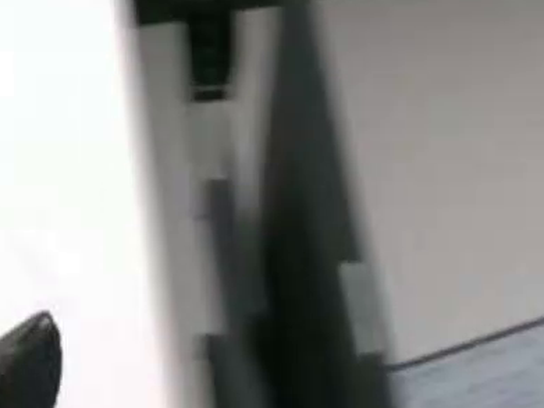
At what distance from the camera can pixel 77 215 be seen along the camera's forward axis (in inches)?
30.91

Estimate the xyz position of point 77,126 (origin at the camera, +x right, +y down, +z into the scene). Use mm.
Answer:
(-230, -69, 815)

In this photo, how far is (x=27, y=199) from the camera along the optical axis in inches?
30.86

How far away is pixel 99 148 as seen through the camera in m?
0.81

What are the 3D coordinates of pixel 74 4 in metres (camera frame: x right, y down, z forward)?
(-0.245, -0.186, 0.858)

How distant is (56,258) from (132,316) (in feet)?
0.33

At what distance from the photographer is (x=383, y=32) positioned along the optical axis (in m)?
3.33

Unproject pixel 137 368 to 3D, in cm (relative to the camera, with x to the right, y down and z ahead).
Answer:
(-14.7, 13.6, 74.4)

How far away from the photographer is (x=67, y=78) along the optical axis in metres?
0.83

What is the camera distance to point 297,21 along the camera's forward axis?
2.726 feet

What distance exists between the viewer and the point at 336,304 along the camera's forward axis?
778 millimetres

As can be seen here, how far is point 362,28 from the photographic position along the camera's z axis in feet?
10.92

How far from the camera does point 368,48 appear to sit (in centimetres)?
329.8
